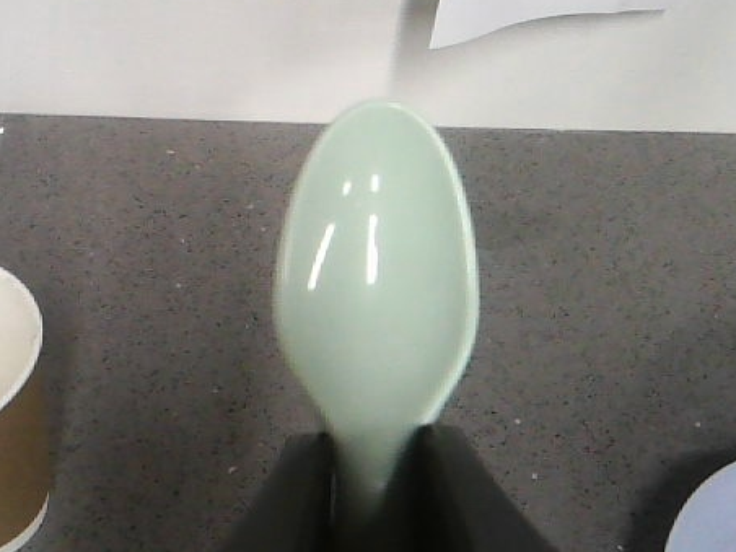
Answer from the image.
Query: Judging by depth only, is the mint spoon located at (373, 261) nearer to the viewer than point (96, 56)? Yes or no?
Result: Yes.
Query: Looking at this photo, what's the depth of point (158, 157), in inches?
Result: Around 20.8 in.
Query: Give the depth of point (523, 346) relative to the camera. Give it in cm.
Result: Around 47.7 cm.
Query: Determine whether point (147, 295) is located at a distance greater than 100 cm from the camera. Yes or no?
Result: No.
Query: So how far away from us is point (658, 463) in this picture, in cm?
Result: Around 43.9 cm.
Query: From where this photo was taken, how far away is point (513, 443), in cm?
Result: Around 43.3 cm.
